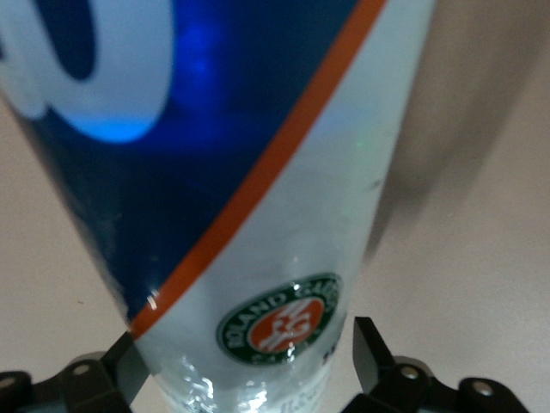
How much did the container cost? The photo doesn't show what it cost, so I can't tell.
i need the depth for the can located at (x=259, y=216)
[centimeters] Approx. 8.5 cm
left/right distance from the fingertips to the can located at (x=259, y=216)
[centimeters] 0.6 cm right
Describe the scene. A shiny container in blue and white, with an orange band and a round green and orange logo, fills much of the view. Two black gripper fingers show at the bottom on either side of it. Behind it is a plain beige surface with a soft shadow on the right.
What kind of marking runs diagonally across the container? An orange stripe
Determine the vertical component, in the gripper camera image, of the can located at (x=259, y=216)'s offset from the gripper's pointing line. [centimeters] 6.7 cm up
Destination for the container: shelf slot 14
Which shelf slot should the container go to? The container should go to shelf slot 14.
